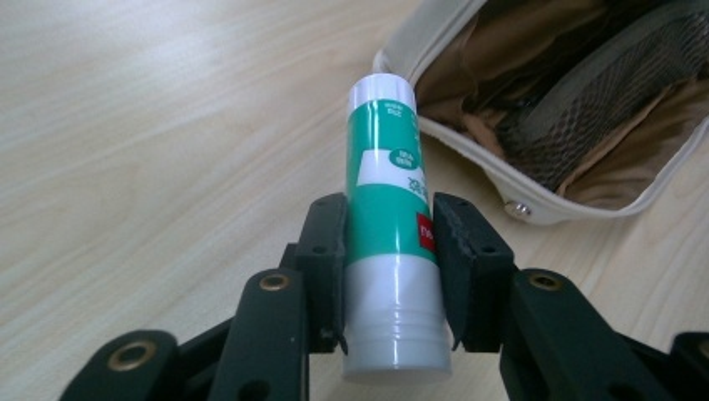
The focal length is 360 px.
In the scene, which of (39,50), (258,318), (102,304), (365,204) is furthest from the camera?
(39,50)

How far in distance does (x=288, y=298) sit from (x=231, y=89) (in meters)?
0.152

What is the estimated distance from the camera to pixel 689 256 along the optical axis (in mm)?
169

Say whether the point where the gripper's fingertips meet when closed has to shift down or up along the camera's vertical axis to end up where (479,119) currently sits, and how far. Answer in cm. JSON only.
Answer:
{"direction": "up", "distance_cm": 4.1}

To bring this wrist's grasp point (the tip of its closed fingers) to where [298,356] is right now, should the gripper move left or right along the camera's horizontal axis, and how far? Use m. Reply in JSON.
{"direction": "left", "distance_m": 0.018}

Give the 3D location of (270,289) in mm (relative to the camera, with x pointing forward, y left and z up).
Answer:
(69, 16, -17)

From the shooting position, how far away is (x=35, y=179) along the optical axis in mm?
148

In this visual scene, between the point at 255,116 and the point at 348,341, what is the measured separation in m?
0.133

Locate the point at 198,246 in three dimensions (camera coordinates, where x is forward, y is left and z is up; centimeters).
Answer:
(14.2, 6.2, -1.8)

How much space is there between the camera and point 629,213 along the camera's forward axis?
147 millimetres

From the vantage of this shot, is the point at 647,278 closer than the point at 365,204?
No

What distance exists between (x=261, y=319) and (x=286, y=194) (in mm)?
101

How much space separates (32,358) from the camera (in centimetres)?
11.6

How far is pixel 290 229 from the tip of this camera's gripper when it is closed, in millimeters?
52

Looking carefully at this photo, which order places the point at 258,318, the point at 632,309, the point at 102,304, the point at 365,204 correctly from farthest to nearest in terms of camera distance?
the point at 632,309 > the point at 102,304 > the point at 365,204 > the point at 258,318

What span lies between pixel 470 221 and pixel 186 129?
0.142 m

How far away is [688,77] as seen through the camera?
0.216m

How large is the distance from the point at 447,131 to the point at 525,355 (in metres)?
0.100

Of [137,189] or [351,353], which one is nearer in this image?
[351,353]

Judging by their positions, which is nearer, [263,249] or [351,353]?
[351,353]

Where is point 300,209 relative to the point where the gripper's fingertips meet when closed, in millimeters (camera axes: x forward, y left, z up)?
(43, 33, 4)

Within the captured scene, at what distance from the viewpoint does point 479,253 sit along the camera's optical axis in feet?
0.244

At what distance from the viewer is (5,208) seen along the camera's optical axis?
141 mm

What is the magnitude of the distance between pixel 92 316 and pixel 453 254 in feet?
0.407

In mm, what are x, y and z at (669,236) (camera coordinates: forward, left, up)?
(173, -152, -17)

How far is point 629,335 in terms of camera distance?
0.475 feet

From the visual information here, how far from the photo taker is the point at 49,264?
13.2cm
